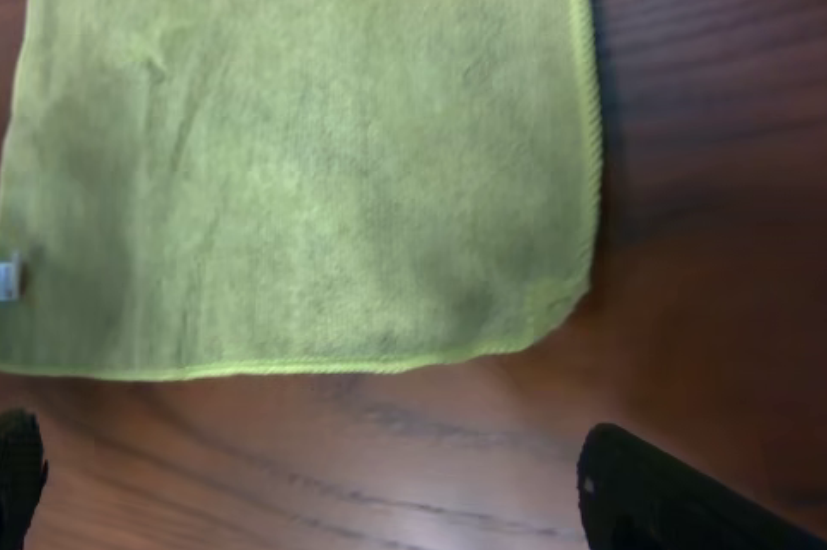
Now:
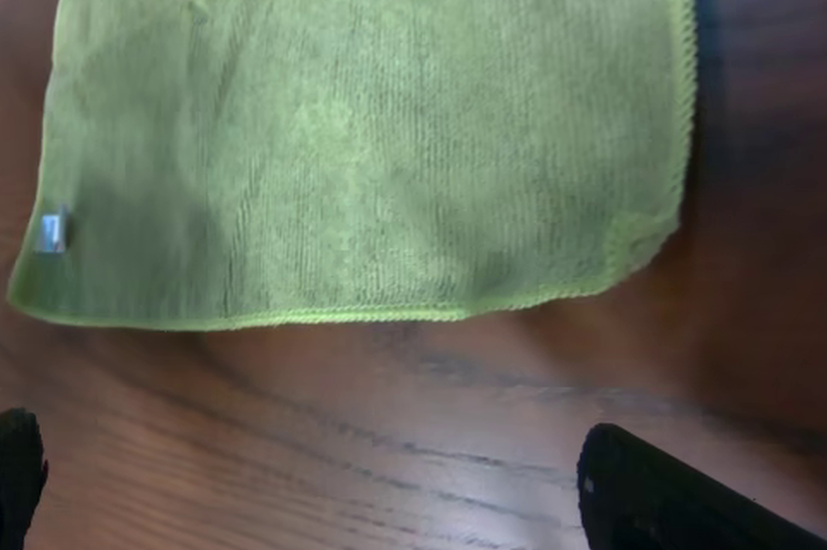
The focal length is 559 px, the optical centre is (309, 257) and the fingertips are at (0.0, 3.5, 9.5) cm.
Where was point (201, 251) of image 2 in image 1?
[155, 302]
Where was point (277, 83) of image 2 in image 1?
[231, 142]
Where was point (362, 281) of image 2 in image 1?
[311, 334]
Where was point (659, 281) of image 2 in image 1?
[575, 339]
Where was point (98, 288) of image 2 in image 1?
[51, 338]
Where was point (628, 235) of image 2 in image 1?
[545, 297]
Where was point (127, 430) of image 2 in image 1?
[76, 483]
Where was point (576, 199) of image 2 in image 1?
[503, 261]
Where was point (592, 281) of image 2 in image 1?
[516, 339]
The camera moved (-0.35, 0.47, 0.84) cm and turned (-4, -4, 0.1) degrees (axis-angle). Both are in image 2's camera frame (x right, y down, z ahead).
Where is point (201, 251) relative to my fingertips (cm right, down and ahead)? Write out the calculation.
Match in image 1: (155, 302)
Lens distortion: small
Without the rotation = (155, 302) rotated by (4, 4, -0.1) degrees = (197, 263)
Disparity in y = 263 - 251 = 12 px
Pixels from centre = 263 - 257 = 6 px
Depth = (focal length * move down - pixels from centre * move ahead) / disparity = (559 * 0.47 - 6 * 0.84) / 12 = (262.73 - 5.04) / 12 = 257.69 / 12 = 21.5 cm
Right of the camera = (x - centre x) * depth / focal length = (201 - 309) * 21.5 / 559 = -4.2 cm
Down from the camera = (y - centre y) * depth / focal length = (251 - 257) * 21.5 / 559 = -0.2 cm
Offset = (right, down, depth) - fingertips = (-4.2, -0.2, 21.5) - (0.0, 3.5, 9.5) = (-4.2, -3.7, 12.0) cm
Would closing now pinch that exact spot? no
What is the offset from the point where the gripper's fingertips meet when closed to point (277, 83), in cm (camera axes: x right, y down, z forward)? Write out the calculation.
Match in image 1: (231, 142)
Lens distortion: small
Without the rotation = (231, 142) rotated by (4, 4, -0.1) degrees = (269, 102)
Disparity in y = 102 - 83 = 19 px
Pixels from centre = 102 - 257 = -155 px
Depth = (focal length * move down - pixels from centre * move ahead) / disparity = (559 * 0.47 - (-155) * 0.84) / 19 = (262.73 - (-130.2)) / 19 = 392.93 / 19 = 20.7 cm
Right of the camera = (x - centre x) * depth / focal length = (277 - 309) * 20.7 / 559 = -1.2 cm
Down from the camera = (y - centre y) * depth / focal length = (83 - 257) * 20.7 / 559 = -6.4 cm
Offset = (right, down, depth) - fingertips = (-1.2, -6.4, 20.7) - (0.0, 3.5, 9.5) = (-1.2, -9.9, 11.2) cm
Would closing now pinch that exact spot? no
